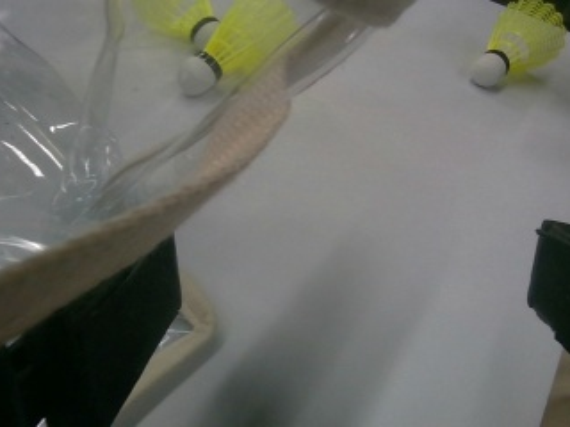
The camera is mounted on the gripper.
Figure out whether the point at (387, 281) or the point at (161, 402) is nearer the camera.
The point at (161, 402) is the nearer one.
Find the distance between the point at (341, 207) and the point at (528, 84). (in cm)
About 26 cm apart.
How far off is the point at (528, 84) from whoever took this picture (cm)?
34 cm from the camera.
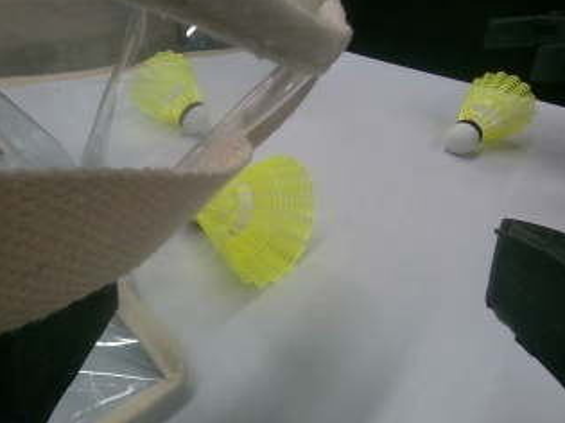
Figure out whether the point at (296, 267) or the point at (305, 362) is nearer the camera.
The point at (305, 362) is the nearer one.
Find the distance between the point at (305, 362) and the point at (386, 284). (in cm)
About 7 cm apart.
How far off is the point at (153, 348) from whoever took this picture (cm)?
15 cm from the camera.
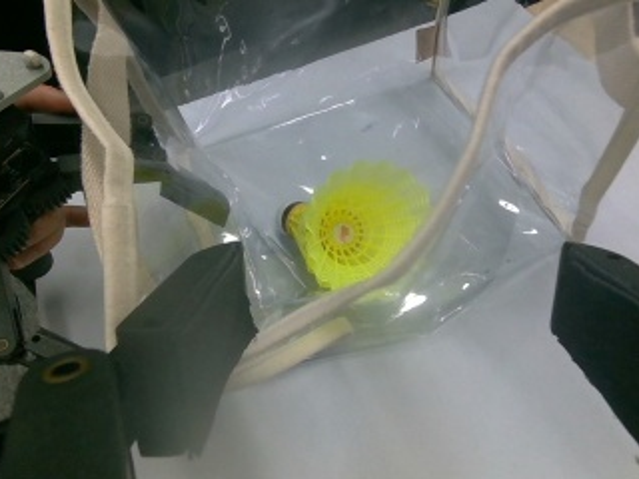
Figure out whether the point at (30, 242) or the point at (432, 270) is nearer the camera.
The point at (30, 242) is the nearer one.
Find the distance between the point at (140, 192) and the point at (432, 270). (in cm)
About 19 cm apart.
How far off is the point at (78, 294) from whoever took this picture (cm)?
32 cm from the camera.
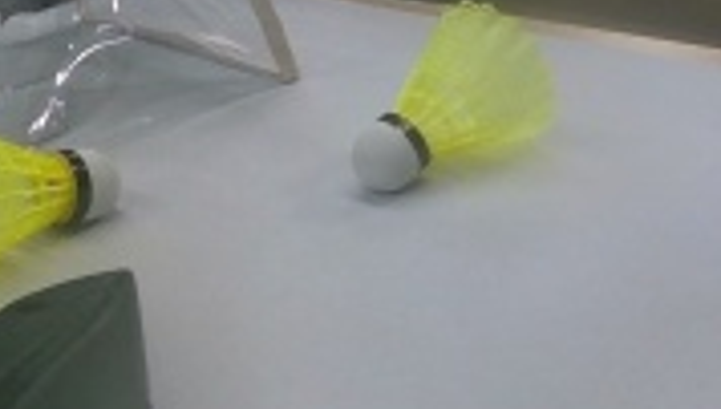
Figure out whether the point at (646, 232) or the point at (313, 354) is nearer the camera.
The point at (313, 354) is the nearer one.
Find the distance between the point at (228, 390) and the point at (362, 220). (in cm)
About 10 cm apart.
How far off is the point at (228, 390) from whoever took this picture (cm)?
24 cm from the camera.
